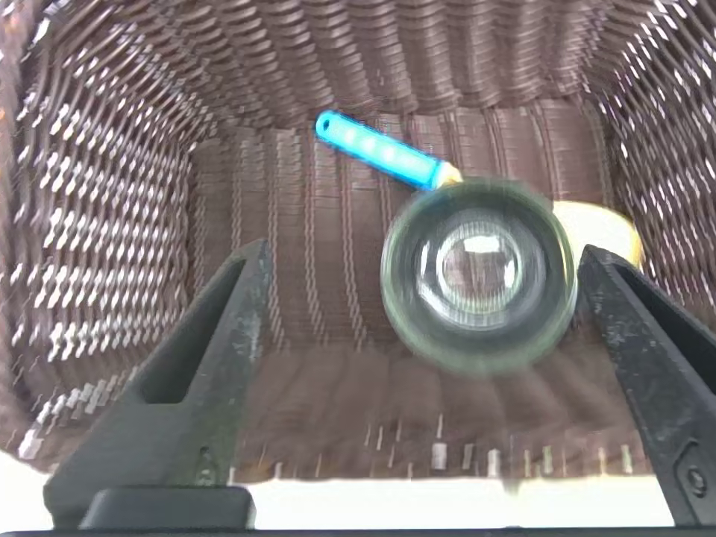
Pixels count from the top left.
The depth at the blue-handled spoon at (375,151) is 24.7 cm.
Of the spot at (240,199) and the spot at (625,110), the one with the larger depth is the spot at (240,199).
The camera is separated from the spot at (208,214) by 26.7 cm.
The image puts the spot at (80,117) at a depth of 21.5 cm.
In camera coordinates, the spot at (130,192) has a depth of 23.9 cm.
